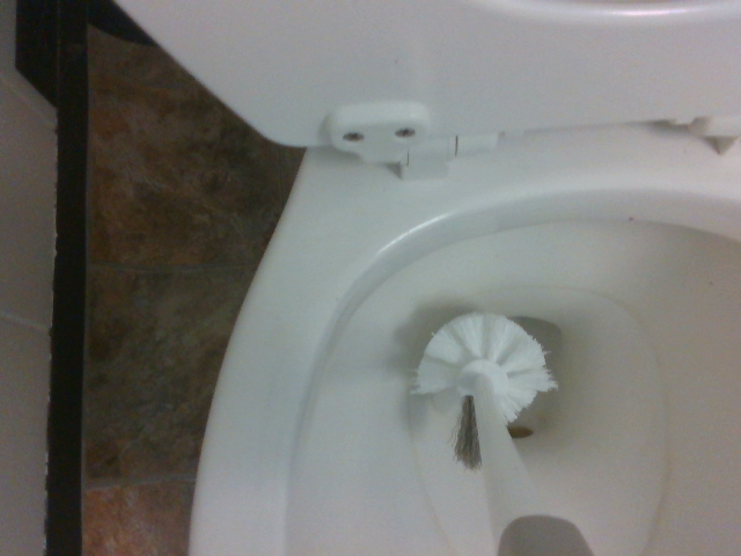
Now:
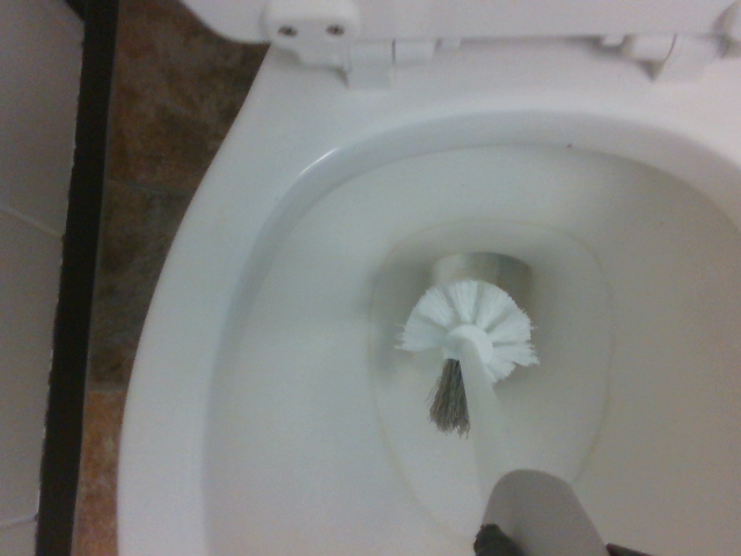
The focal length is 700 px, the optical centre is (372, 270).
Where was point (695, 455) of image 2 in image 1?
out of view
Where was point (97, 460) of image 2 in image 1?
out of view
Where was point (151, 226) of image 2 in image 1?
[140, 309]
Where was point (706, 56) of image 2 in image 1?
out of view
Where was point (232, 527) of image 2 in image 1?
out of view
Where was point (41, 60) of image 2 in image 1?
[13, 148]
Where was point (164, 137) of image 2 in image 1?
[147, 215]
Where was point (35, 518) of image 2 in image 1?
out of view
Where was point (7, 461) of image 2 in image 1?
out of view
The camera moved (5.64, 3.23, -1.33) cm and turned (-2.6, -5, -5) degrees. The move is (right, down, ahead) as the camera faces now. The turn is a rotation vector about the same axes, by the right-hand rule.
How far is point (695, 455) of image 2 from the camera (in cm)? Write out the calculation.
In image 1: out of view, so can't triangulate
Depth: about 39.2 cm
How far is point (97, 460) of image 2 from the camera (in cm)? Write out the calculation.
In image 1: out of view, so can't triangulate
Depth: about 64.6 cm
